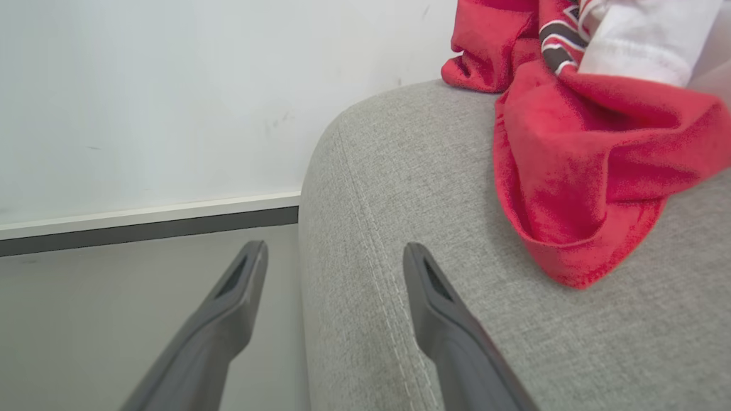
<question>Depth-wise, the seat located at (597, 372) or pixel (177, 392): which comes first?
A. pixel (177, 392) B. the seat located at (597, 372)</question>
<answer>A. pixel (177, 392)</answer>
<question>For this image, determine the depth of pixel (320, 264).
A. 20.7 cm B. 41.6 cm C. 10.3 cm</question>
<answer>A. 20.7 cm</answer>
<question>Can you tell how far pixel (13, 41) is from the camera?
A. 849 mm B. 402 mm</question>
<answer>B. 402 mm</answer>
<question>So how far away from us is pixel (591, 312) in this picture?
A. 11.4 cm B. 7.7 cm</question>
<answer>A. 11.4 cm</answer>
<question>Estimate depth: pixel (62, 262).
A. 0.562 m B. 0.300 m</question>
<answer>A. 0.562 m</answer>
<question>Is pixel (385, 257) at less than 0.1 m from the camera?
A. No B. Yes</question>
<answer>A. No</answer>
